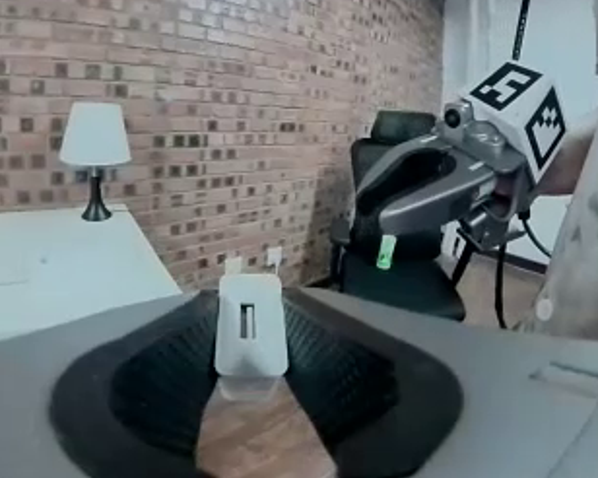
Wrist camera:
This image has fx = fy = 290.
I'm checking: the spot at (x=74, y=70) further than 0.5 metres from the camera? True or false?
True
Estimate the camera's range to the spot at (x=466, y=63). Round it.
2.0 metres
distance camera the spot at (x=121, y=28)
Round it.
0.7 metres
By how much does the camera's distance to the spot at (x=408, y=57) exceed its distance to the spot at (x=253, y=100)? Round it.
0.7 metres
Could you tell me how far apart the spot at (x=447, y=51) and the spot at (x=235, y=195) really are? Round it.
2.4 metres
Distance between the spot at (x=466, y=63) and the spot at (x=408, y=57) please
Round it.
0.6 metres
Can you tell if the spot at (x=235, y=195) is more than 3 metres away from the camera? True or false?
False
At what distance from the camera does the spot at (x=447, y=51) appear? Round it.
2.2 metres
